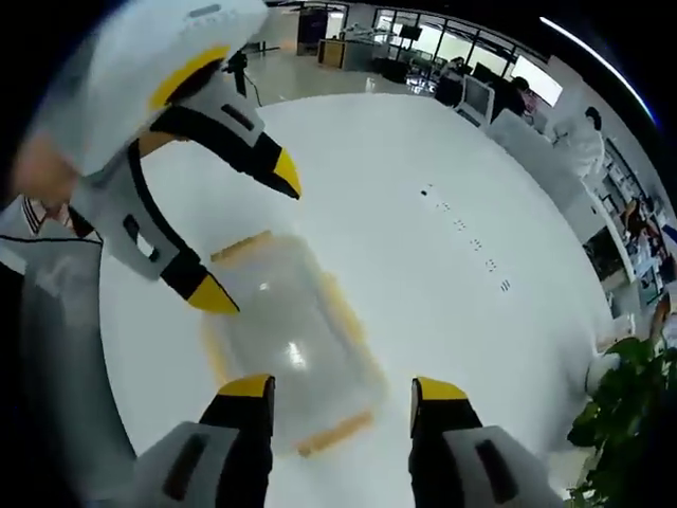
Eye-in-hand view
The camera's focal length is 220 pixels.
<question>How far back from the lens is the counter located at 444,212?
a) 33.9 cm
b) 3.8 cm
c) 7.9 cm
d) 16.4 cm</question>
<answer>a</answer>
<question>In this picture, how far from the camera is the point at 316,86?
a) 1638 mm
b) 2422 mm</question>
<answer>b</answer>
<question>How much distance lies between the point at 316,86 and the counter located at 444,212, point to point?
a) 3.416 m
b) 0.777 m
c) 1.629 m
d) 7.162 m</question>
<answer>a</answer>
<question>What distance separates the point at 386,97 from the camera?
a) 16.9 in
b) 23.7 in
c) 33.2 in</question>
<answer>b</answer>
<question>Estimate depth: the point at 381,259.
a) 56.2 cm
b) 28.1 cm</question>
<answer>b</answer>
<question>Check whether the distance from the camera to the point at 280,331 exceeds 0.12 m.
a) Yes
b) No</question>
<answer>a</answer>
